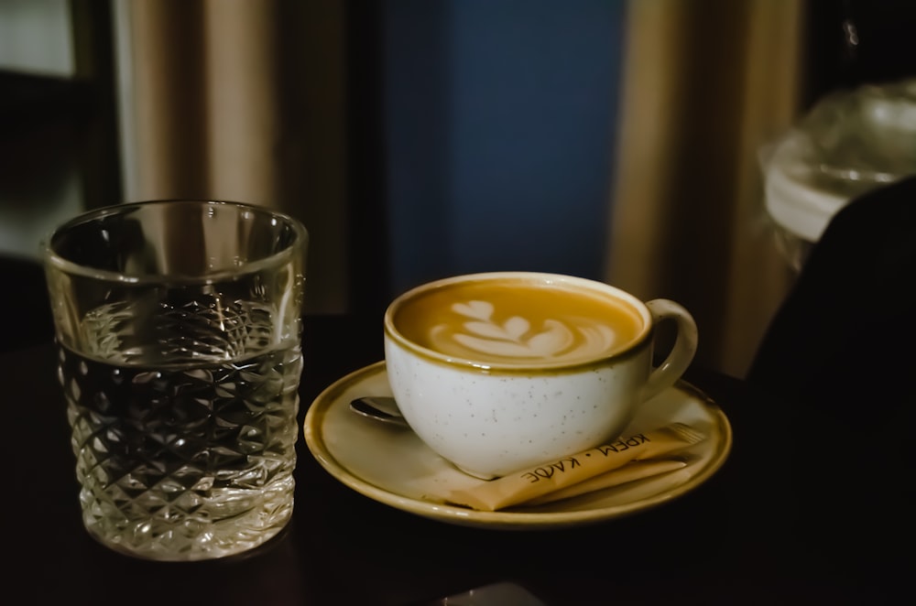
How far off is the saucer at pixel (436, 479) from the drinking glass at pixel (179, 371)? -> 10.1 centimetres.
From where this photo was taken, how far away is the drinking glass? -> 52.9 centimetres.
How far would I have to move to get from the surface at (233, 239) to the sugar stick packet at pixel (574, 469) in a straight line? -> 15.6 centimetres.
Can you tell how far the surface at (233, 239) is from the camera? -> 60.0 centimetres.
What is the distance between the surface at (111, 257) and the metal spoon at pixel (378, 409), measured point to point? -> 11.3 centimetres.
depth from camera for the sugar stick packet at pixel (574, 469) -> 54.6 centimetres.
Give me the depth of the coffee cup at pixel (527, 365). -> 53.9 centimetres.
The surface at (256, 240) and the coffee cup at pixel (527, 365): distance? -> 12.0 centimetres.
